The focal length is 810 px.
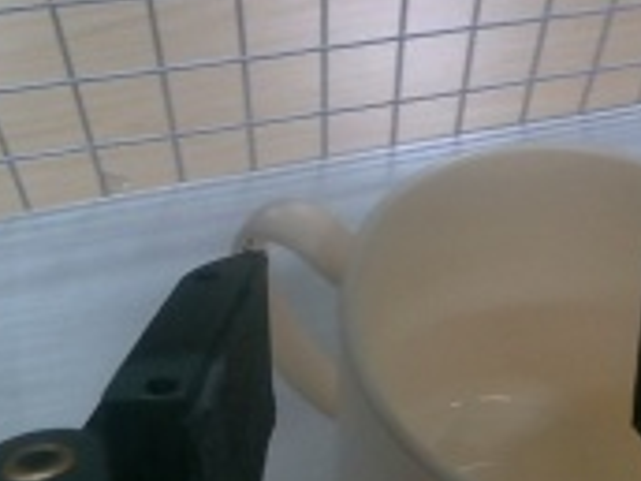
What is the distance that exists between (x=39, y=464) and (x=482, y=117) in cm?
27.3

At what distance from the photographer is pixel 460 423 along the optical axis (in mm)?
203

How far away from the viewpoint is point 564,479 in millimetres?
195

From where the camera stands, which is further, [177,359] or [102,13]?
[102,13]

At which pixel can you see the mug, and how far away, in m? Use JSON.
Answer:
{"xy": [519, 449], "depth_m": 0.199}

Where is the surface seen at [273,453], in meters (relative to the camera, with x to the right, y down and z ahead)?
(-0.012, 0.057, 0.214)

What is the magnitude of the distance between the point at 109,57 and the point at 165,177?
8.3 cm

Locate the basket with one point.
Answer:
[147,42]

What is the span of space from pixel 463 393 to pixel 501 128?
0.134 meters

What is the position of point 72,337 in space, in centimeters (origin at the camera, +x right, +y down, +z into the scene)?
(-7.2, 2.8, 23.9)

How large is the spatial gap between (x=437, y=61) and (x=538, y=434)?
0.628 ft

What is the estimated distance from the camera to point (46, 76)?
339 mm

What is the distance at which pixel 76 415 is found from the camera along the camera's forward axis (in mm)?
222

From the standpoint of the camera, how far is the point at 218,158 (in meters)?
0.303

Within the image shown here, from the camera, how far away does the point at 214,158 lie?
303 millimetres

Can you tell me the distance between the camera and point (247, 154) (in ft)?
1.001

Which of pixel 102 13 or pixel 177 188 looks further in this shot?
pixel 102 13

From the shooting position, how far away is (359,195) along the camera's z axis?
279 millimetres

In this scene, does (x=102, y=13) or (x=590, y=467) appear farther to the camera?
(x=102, y=13)
